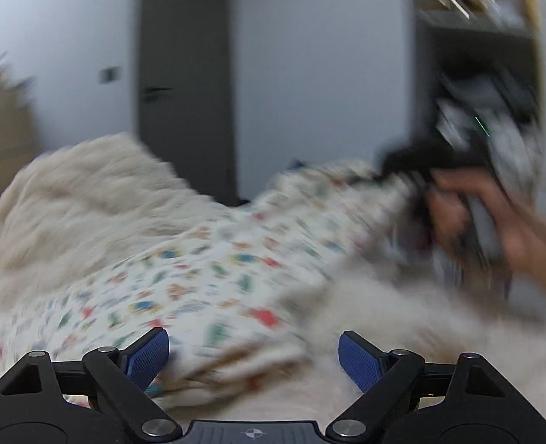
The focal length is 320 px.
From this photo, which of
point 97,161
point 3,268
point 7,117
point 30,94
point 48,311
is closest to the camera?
point 48,311

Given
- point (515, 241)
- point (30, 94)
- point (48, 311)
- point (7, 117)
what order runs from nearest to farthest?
point (515, 241) < point (48, 311) < point (7, 117) < point (30, 94)

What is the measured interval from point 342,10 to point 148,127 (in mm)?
1430

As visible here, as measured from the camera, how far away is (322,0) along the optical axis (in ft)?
5.282

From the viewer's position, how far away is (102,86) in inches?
66.17

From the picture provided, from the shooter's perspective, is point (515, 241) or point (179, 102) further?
point (179, 102)

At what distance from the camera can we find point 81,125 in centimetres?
165.4

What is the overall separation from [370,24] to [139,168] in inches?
59.46

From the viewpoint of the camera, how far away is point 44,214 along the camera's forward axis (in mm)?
494

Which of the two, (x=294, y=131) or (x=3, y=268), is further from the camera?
(x=294, y=131)

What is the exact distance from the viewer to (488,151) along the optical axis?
0.255 metres

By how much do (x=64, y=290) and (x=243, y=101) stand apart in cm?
222.3

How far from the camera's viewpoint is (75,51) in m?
1.484

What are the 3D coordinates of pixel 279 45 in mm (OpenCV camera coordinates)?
(59, -1192, 1935)

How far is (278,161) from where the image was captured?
2.229 m

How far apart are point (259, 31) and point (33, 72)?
151.0 centimetres

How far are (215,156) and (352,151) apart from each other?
42.00 inches

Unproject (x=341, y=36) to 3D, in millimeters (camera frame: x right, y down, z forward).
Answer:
(410, -1090, 1618)

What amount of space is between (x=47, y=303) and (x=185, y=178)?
2.041m

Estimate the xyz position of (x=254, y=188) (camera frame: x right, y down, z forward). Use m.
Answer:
(-0.144, -0.260, 2.475)

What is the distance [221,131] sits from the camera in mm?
2363

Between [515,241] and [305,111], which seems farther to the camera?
[305,111]

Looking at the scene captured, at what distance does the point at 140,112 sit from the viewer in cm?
189.4
